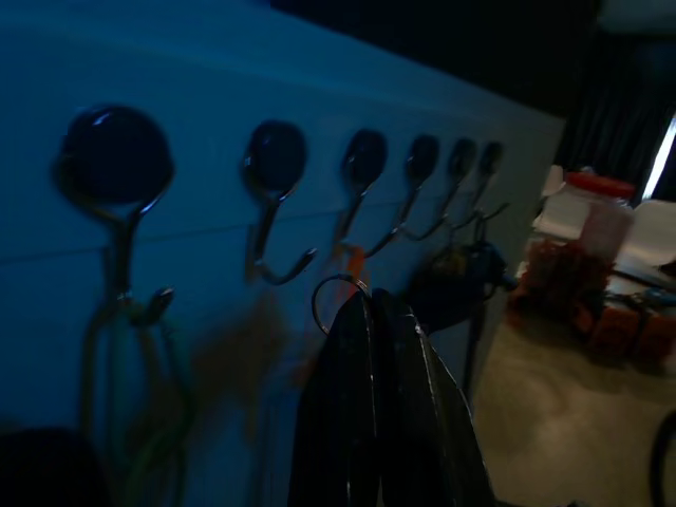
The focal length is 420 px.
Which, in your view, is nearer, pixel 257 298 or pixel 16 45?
pixel 16 45

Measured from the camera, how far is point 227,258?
0.116m

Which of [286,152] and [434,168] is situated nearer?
[286,152]

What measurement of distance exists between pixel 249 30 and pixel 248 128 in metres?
0.023

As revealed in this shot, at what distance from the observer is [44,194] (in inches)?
2.98

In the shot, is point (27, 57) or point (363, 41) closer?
point (27, 57)

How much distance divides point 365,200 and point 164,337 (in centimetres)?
8.6

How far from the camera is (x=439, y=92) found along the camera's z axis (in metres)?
0.178

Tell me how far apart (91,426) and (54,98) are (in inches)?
2.97

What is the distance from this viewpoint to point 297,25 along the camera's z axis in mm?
110

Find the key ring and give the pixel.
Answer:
[340, 304]

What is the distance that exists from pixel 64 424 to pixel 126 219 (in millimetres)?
51

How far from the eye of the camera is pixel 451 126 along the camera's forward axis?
0.635 ft

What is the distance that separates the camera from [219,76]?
96mm

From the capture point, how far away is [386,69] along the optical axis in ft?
0.474

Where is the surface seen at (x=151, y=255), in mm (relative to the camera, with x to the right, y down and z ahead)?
(-43, 0, 97)

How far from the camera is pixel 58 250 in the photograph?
0.081m

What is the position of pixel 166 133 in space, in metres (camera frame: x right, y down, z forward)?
(-0.037, -0.026, 0.090)
